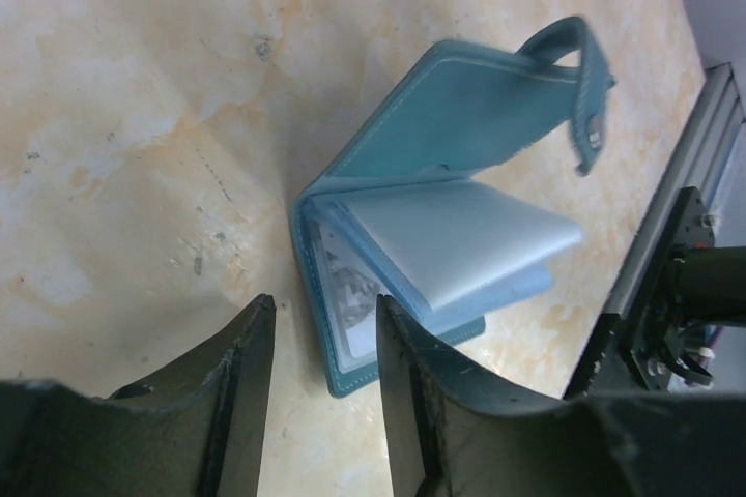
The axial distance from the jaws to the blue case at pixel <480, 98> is 1.6 in.
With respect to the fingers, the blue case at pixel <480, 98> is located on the right.
